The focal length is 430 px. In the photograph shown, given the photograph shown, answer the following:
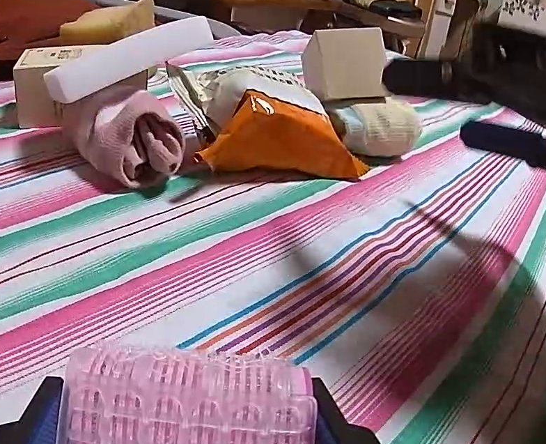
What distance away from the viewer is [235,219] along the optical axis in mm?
216

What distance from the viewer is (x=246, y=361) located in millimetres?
103

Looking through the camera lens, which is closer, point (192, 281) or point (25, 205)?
point (192, 281)

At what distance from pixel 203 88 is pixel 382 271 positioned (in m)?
0.141

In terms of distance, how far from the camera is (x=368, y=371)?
0.151 metres

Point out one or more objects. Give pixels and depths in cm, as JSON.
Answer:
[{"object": "pink hair roller", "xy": [188, 442], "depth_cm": 8.6}]

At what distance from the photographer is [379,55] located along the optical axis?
0.928 feet

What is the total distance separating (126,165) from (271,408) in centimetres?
16.1

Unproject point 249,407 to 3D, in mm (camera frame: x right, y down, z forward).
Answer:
(-4, 42, 92)

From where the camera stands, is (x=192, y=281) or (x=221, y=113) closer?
(x=192, y=281)

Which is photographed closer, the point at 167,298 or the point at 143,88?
the point at 167,298

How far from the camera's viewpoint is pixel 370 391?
0.143 m

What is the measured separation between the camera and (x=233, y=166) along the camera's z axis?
0.781ft

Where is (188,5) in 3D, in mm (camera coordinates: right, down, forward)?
(-176, -524, 920)

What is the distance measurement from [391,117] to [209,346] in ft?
0.696

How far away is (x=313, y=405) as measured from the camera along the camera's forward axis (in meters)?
0.096

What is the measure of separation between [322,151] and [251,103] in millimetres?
59

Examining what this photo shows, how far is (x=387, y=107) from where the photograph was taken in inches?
11.42
